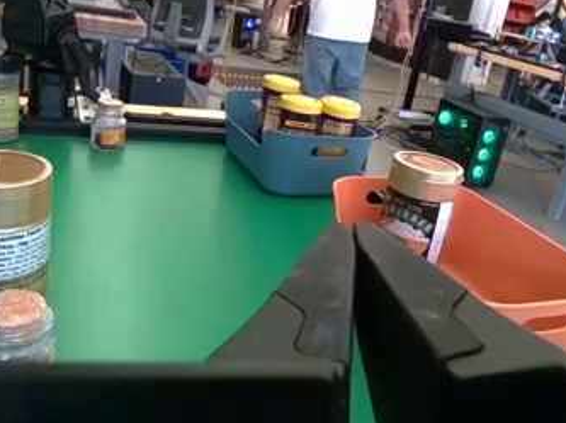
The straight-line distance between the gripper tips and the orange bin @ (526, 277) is 39.4 centimeters.
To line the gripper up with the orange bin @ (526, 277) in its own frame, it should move 18.3 centimeters right and 19.2 centimeters down.
